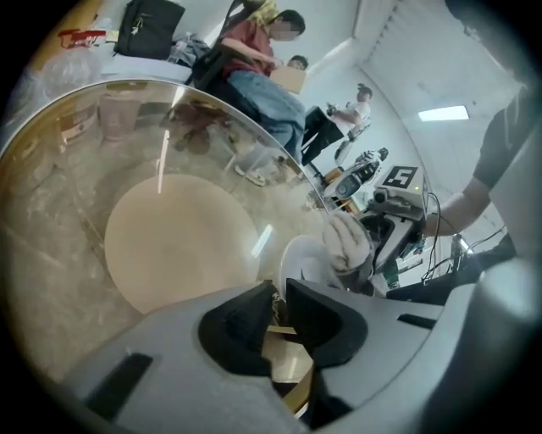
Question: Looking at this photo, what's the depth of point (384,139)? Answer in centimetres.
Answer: I'd say 211.8 centimetres.

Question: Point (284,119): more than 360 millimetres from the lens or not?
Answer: yes

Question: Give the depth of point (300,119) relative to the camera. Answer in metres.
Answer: Maybe 0.661 metres.

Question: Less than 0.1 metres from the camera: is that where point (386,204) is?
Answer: no

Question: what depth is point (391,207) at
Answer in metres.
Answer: Its depth is about 0.158 metres.

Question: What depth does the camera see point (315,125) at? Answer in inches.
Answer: Depth: 81.9 inches.

